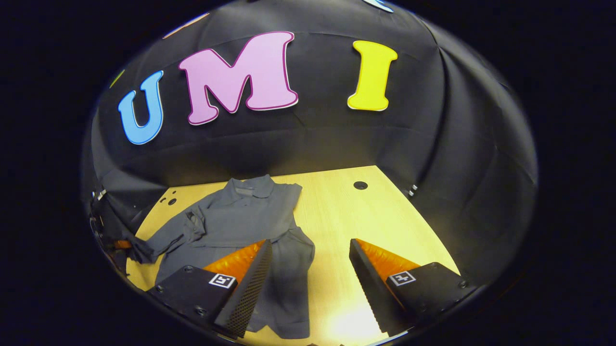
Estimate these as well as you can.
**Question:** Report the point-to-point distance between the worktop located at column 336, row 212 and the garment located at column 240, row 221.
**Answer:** My estimate is 294 millimetres.

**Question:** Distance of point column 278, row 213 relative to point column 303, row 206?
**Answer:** Estimated: 93 millimetres.

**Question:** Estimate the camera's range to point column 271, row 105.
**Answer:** I'd estimate 398 millimetres.

